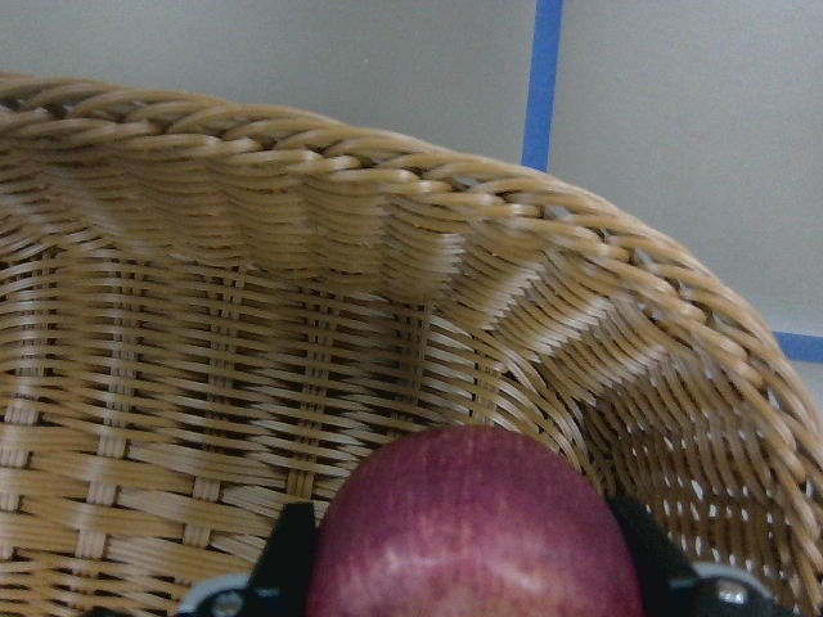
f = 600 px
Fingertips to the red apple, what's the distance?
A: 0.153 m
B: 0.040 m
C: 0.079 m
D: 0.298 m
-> B
